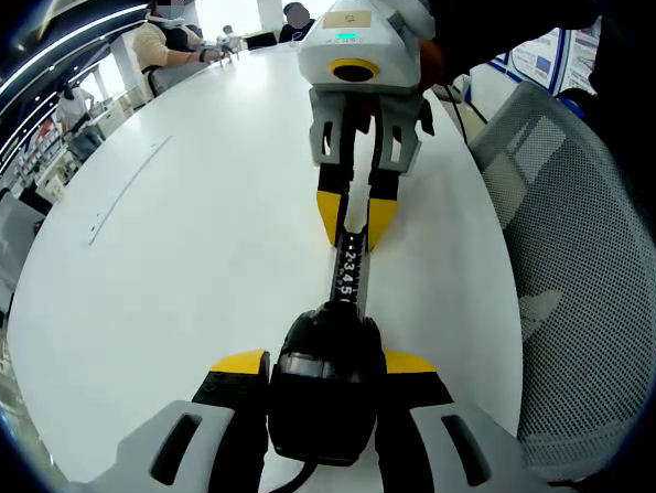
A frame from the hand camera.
> Estimate the camera's range to the spot at pixel [249, 323]. Answer in cm. Answer in a sentence.
From the viewpoint of this photo, the spot at pixel [249, 323] is 17.2 cm away.
> Judging by depth only, is the spot at pixel [425, 261] nearer to the viewer than the spot at pixel [466, 370]? True or false?
false
> What's the camera's distance to the black case at [322, 387]? Answer in cm. Answer in a sentence.
The range from the camera to the black case at [322, 387] is 7.5 cm.
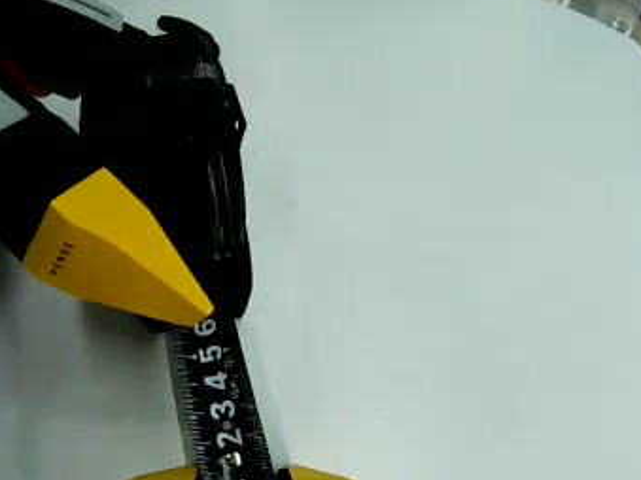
> Estimate the camera's range to the blade at [216, 395]. Answer in cm. Answer in a sentence.
From the viewpoint of this photo, the blade at [216, 395] is 10.9 cm away.
> Judging by depth only, is the spot at pixel [278, 146] nearer to the viewer than the spot at pixel [121, 297]? True or false?
false
> What's the camera's distance to the black tape measure at [193, 157]? Answer in cm. Answer in a sentence.
The range from the camera to the black tape measure at [193, 157] is 10.8 cm.
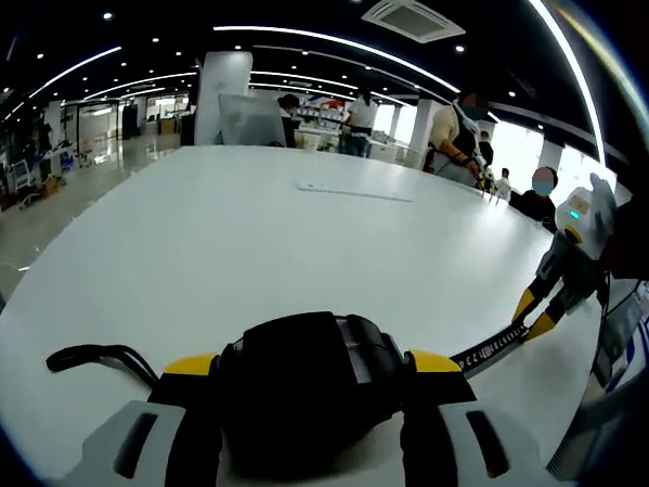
> Estimate the camera's range to the black tape measure at [301, 406]. Answer in cm. Answer in a sentence.
From the viewpoint of this photo, the black tape measure at [301, 406] is 6.5 cm away.
> Judging by depth only, is the spot at pixel [236, 87] nearer to the viewer than the spot at pixel [337, 177]? True or false?
false
> What's the camera's distance to the spot at pixel [385, 58]? Answer in cm. Answer in a sentence.
The range from the camera to the spot at pixel [385, 58] is 352.8 cm.
